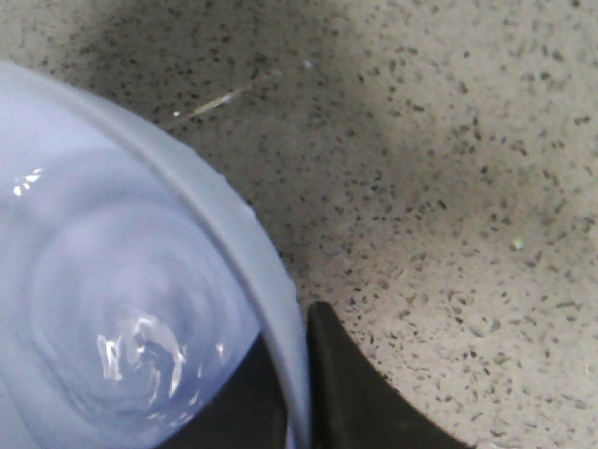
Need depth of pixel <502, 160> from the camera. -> 0.128m
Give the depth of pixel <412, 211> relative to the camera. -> 0.138m
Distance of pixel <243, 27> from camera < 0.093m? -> Nope
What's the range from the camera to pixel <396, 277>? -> 0.142m
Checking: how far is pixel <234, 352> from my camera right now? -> 0.145m
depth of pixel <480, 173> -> 0.130m
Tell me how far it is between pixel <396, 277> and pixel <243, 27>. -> 0.094m
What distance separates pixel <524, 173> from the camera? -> 0.126m
